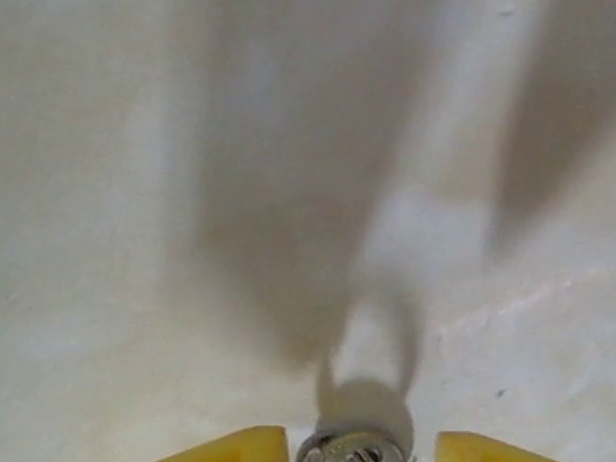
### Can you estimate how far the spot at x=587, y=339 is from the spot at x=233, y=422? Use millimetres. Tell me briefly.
That's roughly 55 millimetres.

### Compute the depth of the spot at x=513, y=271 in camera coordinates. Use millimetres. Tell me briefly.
Looks like 104 millimetres.

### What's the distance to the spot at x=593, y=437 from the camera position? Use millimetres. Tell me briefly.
Approximately 113 millimetres.

